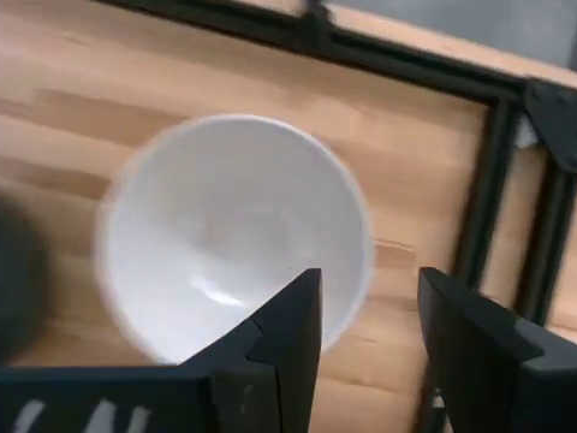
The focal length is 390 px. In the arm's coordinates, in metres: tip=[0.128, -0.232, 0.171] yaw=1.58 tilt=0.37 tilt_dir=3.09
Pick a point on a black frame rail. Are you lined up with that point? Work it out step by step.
Black frame rail: pixel (561, 108)
Going straight down, the gripper lands at: (345, 245)
Error right in the picture ~ 0.156 m
Error up in the picture ~ 0.100 m
Picture right, in the arm's axes = (cos(yaw), sin(yaw)) = (cos(1.58), sin(1.58)) = (-0.009, 1.000)
Picture up, in the arm's axes = (-sin(yaw), cos(yaw)) = (-1.000, -0.009)
Move = error right * picture right + error up * picture up = 0.156 * (-0.009, 1.000) + 0.100 * (-1.000, -0.009) = (-0.101, 0.155) m
Goal = tip + move = (0.128, -0.232) + (-0.101, 0.155) = (0.027, -0.077) m
Length of the move = sqrt((-0.101)**2 + 0.155**2) = 0.185 m
Lined up (within 0.02 m)? 0.185 >= 0.02, so no
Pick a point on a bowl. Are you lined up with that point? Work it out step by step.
Bowl: pixel (232, 208)
Going straight down, the gripper lands at: (345, 245)
Error right in the picture ~ -0.086 m
Error up in the picture ~ 0.028 m
Picture right, in the arm's axes = (cos(yaw), sin(yaw)) = (cos(1.58), sin(1.58)) = (-0.009, 1.000)
Picture up, in the arm's axes = (-sin(yaw), cos(yaw)) = (-1.000, -0.009)
Move = error right * picture right + error up * picture up = -0.086 * (-0.009, 1.000) + 0.028 * (-1.000, -0.009) = (-0.027, -0.086) m
Goal = tip + move = (0.128, -0.232) + (-0.027, -0.086) = (0.101, -0.318) m
Length of the move = sqrt((-0.027)**2 + (-0.086)**2) = 0.090 m
Lined up (within 0.02 m)? 0.090 >= 0.02, so no
